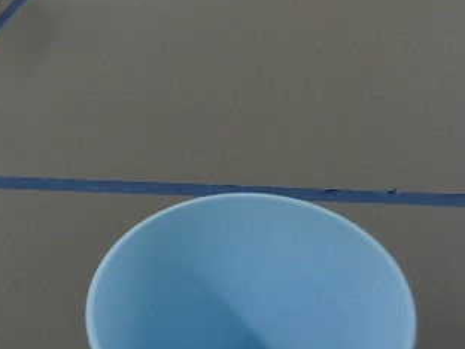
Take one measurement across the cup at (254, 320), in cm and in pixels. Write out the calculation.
Actual size ≈ 7.7 cm
Edges: (85, 320), (415, 320)
Size in the image = 415 - 85 = 330 px
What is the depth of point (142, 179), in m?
0.349
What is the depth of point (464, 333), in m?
0.261
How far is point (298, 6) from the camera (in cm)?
54.3
